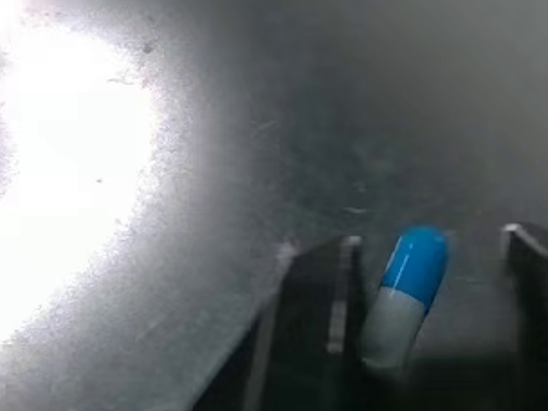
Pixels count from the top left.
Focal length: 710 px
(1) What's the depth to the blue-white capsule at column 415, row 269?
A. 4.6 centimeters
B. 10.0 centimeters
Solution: B
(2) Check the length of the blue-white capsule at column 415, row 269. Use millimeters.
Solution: 23 millimeters.
